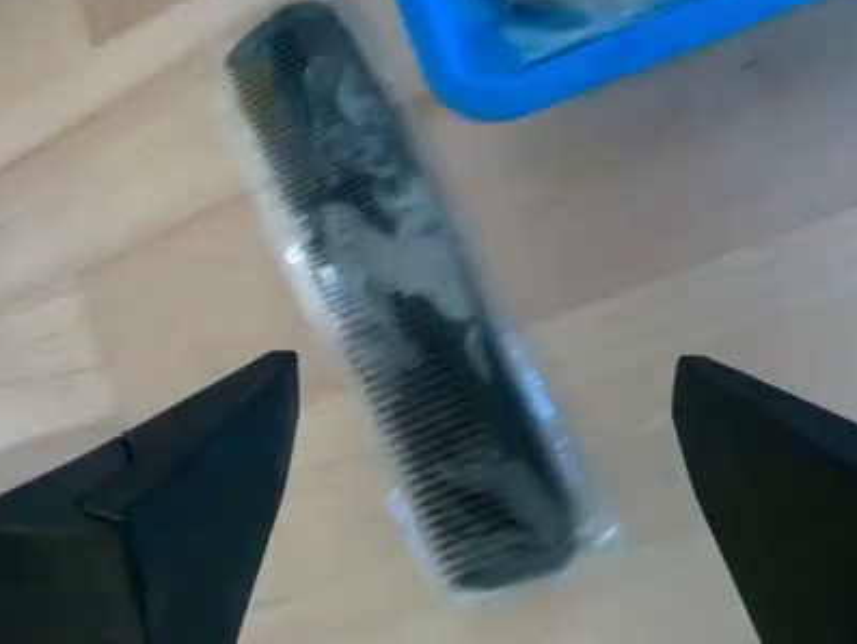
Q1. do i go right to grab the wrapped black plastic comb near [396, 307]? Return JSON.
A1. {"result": false}

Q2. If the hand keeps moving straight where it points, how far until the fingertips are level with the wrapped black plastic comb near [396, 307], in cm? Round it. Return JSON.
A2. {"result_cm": 4}

